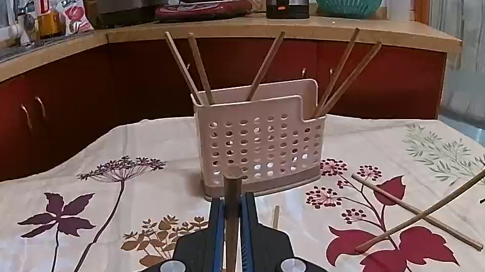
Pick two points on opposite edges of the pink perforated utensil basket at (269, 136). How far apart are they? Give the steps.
Real size ≈ 18.0 cm
Edge pixels: (199, 146), (323, 131)
Apparent size = √((323 - 199)² + (146 - 131)²) = 125 px
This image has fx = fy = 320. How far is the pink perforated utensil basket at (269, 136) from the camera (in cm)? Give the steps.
Depth = focal length × real size / apparent size = 320 × 18.0 / 125 = 46.1 cm
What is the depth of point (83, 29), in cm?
116.9
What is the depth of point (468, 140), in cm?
55.1
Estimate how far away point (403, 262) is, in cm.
30.6
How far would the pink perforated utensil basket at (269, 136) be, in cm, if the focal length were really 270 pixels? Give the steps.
Depth = focal length × real size / apparent size = 270 × 18.0 / 125 = 38.9 cm
